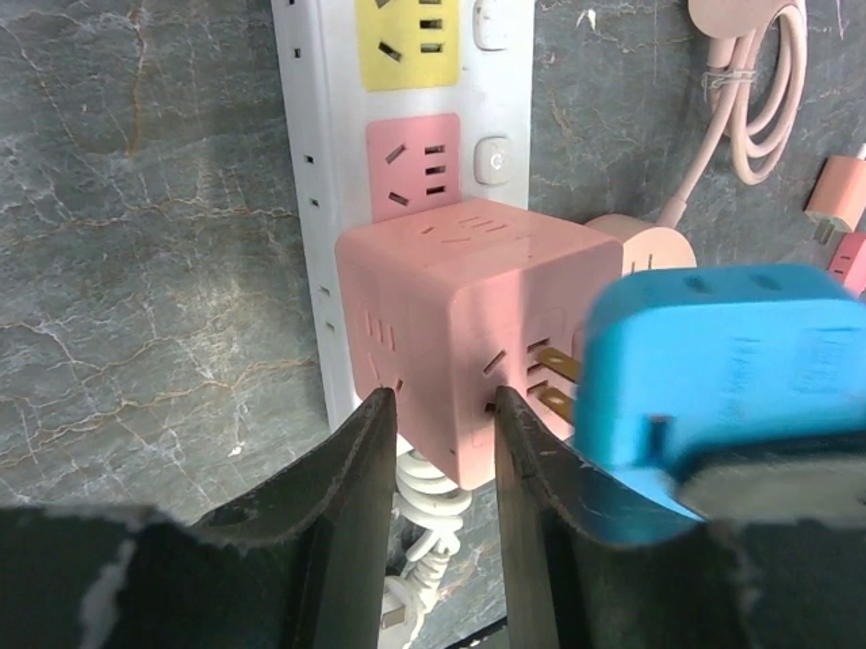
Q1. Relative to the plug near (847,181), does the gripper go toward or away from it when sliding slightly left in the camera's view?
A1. away from

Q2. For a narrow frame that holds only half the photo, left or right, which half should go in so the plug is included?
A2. right

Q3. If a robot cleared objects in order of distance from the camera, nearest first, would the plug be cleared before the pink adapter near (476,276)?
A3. no

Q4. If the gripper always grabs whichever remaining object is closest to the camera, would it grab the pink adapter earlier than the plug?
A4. yes

